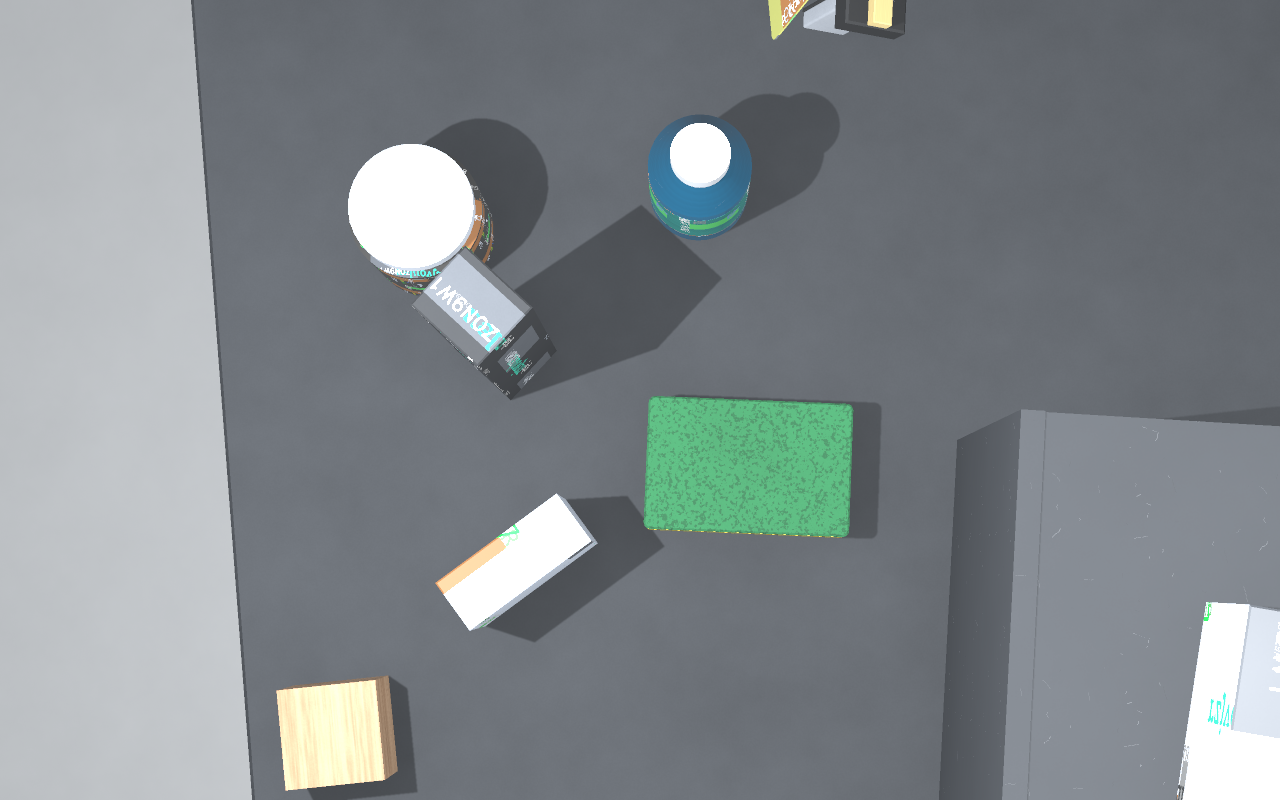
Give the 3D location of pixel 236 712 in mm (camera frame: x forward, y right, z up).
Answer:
(1770, -327, -254)

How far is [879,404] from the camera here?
1175 millimetres

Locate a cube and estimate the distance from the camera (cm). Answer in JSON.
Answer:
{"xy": [337, 732], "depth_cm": 111.6}

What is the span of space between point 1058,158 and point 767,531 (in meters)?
0.26

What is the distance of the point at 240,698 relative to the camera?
1.77m

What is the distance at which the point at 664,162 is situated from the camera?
1096mm

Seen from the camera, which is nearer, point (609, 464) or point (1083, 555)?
point (1083, 555)

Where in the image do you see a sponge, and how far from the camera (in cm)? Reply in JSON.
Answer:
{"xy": [748, 466], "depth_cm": 114.3}

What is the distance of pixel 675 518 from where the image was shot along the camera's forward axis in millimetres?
1142

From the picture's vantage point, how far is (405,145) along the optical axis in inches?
42.90

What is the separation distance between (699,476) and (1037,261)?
220mm

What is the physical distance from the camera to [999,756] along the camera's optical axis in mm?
955

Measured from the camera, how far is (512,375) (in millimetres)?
1107

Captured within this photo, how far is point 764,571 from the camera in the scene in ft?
3.84

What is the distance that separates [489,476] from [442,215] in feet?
0.53

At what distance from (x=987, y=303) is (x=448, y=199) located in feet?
0.99

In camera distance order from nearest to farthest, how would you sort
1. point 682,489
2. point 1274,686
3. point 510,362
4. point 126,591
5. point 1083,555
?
1. point 1274,686
2. point 1083,555
3. point 510,362
4. point 682,489
5. point 126,591

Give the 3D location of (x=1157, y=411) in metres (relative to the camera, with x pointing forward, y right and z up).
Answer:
(1.172, 0.278, -0.006)

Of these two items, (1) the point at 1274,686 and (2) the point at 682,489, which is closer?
(1) the point at 1274,686
